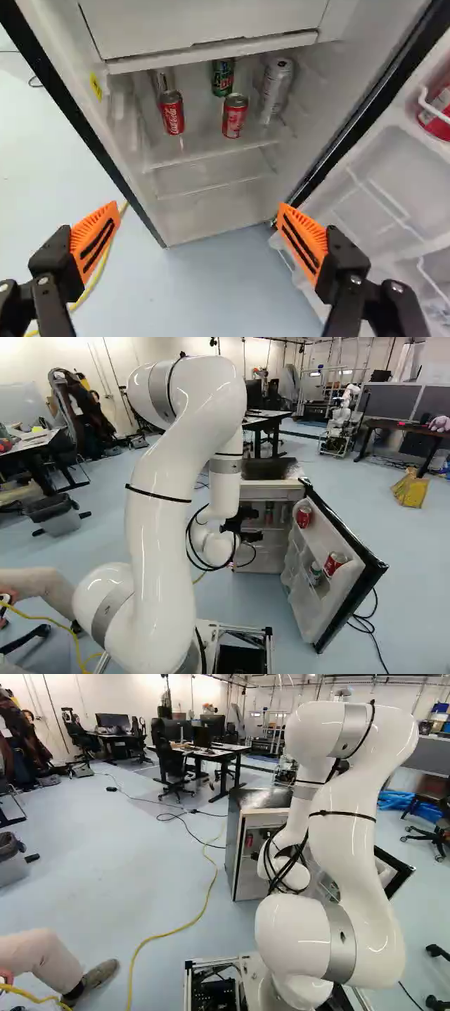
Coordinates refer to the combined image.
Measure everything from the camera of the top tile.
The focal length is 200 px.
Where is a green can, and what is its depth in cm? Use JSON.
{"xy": [223, 79], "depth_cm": 58.1}
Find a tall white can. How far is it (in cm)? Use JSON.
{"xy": [276, 88], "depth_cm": 46.4}
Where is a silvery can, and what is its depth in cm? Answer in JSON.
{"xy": [162, 80], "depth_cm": 51.0}
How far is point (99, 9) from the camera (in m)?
0.221
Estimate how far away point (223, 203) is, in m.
0.833
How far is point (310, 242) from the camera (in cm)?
12.9
